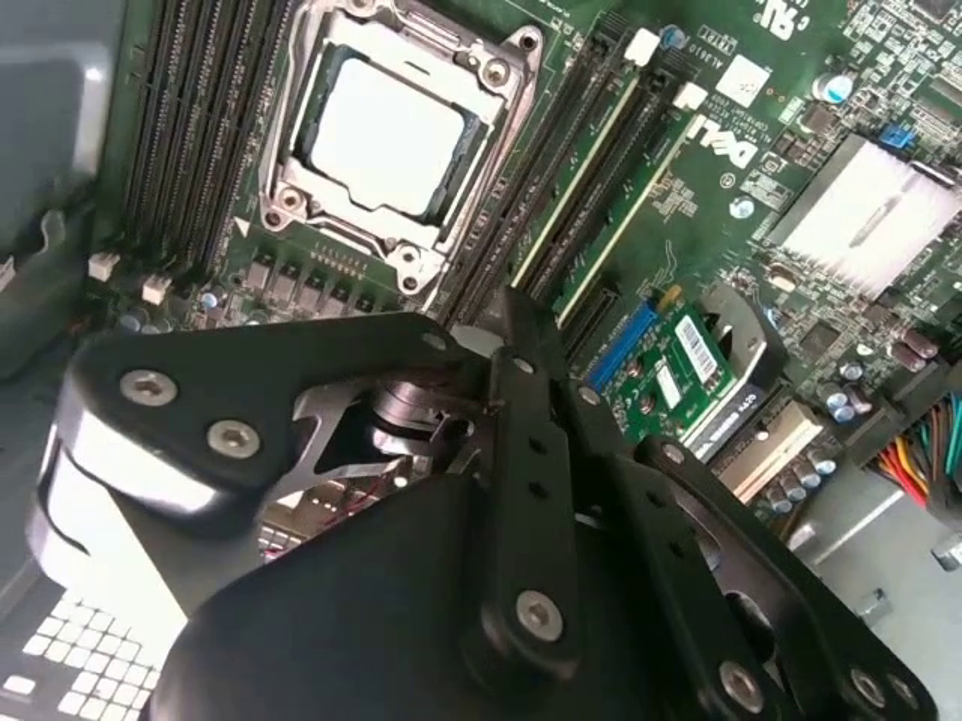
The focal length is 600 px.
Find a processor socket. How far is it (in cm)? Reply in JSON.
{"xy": [402, 111], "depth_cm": 19.3}
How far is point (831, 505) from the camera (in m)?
0.264
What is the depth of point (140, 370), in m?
0.076
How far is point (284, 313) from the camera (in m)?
0.242
